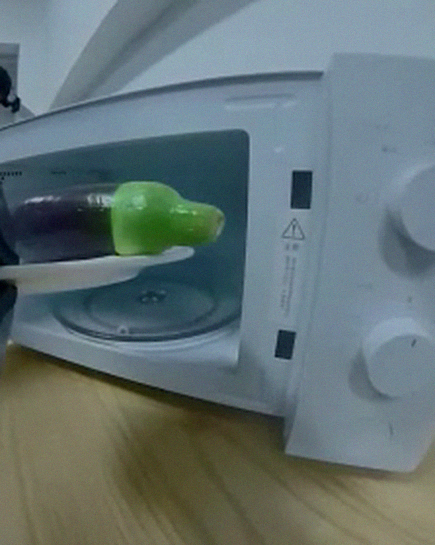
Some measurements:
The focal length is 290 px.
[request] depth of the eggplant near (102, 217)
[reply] approx. 10.5 cm
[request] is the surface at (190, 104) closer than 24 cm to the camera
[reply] yes
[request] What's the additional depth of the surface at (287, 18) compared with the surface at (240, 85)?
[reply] approx. 28.8 cm
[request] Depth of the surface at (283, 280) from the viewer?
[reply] approx. 19.4 cm
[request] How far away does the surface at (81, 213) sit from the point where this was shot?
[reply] approx. 10.6 cm
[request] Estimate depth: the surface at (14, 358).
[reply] approx. 30.3 cm
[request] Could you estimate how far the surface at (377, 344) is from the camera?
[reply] approx. 14.9 cm
